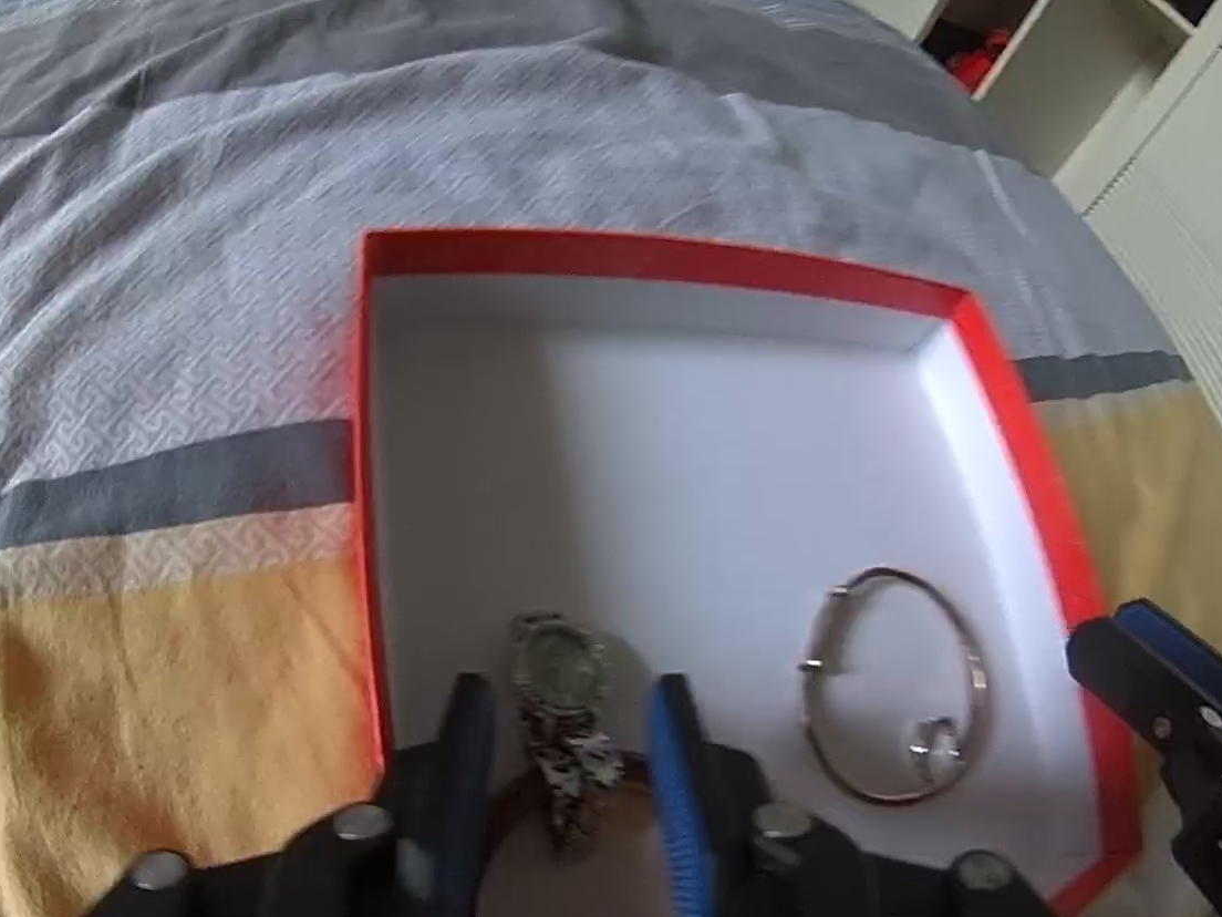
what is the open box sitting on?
a striped bedspread
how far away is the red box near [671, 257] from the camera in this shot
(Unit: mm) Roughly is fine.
Roughly 178mm.
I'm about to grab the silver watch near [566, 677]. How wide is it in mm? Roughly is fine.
Approximately 18mm.
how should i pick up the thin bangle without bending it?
grip it gently by the band
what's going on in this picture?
a gripper is reaching over an open box on a bed, with a few pieces of jewelry lying inside.
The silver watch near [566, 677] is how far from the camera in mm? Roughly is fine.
150mm from the camera.
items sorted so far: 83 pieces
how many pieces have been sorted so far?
83 pieces
